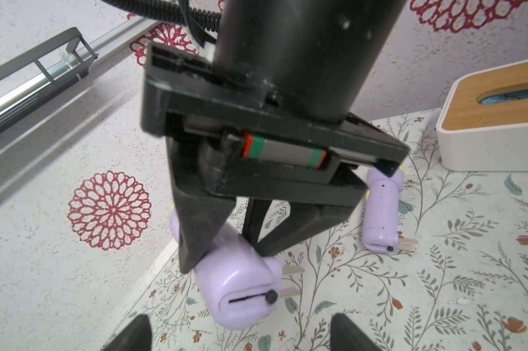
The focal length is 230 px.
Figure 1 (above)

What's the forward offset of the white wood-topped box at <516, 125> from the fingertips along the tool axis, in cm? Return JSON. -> {"result_cm": 17.9}
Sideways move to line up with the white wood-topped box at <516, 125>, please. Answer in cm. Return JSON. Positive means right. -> {"right_cm": 27.9}
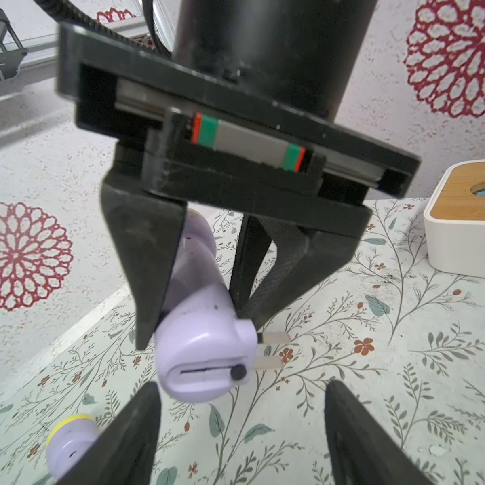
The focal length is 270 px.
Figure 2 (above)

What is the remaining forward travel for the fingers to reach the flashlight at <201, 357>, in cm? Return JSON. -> {"result_cm": 0.6}
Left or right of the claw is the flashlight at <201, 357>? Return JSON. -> {"result": "left"}
